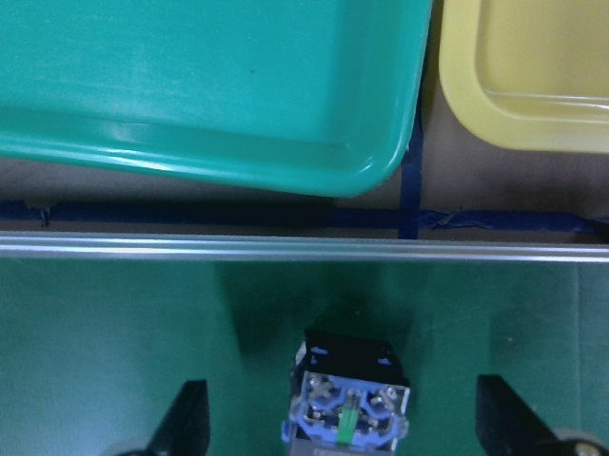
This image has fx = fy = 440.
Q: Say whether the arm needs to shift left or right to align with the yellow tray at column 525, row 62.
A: right
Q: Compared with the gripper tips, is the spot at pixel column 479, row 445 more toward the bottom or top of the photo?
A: bottom
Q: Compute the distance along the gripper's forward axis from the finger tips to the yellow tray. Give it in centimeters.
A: ~5.7 centimetres
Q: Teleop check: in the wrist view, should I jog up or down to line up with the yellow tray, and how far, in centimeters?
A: up: 12.8 centimetres
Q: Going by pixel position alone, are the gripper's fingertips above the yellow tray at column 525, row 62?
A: no
